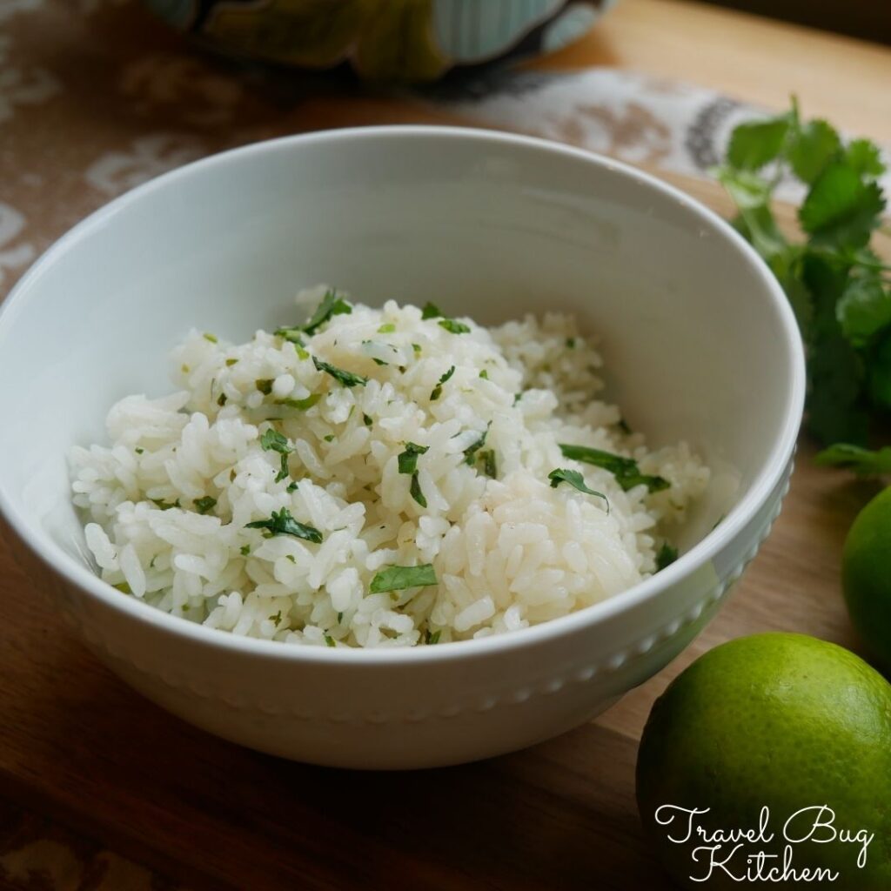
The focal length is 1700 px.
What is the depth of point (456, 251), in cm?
36.7
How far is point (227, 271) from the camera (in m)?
0.354
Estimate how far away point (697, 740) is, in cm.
28.1
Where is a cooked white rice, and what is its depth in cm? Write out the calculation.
Pixel: (365, 483)
Endpoints: (76, 492), (704, 474)
Apparent size = √((704 − 76)² + (492 − 474)²) = 628 px
Real size ≈ 11.3 cm
Depth = focal length × real size / apparent size = 1700 × 11.3 / 628 = 30.6 cm
